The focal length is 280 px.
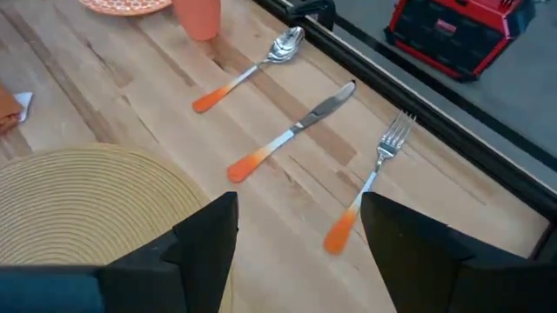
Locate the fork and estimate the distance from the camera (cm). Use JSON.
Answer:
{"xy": [370, 182], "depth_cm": 34.8}

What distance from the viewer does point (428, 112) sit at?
0.382 m

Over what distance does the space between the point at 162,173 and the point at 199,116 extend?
0.091 meters

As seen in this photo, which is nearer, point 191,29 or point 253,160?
point 253,160

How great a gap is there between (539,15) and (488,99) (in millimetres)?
834

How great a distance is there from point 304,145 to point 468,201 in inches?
8.25

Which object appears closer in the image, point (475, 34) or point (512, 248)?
point (512, 248)

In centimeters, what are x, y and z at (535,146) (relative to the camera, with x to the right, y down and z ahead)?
(122.9, -5.4, 133.8)

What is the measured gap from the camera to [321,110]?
1.292 ft

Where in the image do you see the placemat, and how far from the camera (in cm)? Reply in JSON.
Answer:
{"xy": [87, 200], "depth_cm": 32.8}

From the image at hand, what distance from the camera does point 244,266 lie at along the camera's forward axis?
301 millimetres

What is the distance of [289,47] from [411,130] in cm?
21.0

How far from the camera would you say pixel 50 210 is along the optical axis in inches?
12.66

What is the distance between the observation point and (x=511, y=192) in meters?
0.346

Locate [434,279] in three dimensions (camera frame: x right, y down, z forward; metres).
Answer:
(0.038, 0.029, 0.067)

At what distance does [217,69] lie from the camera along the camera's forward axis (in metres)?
0.424

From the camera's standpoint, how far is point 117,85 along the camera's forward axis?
406 millimetres

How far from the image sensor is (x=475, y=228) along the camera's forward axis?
1.068ft

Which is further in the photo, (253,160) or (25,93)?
(25,93)
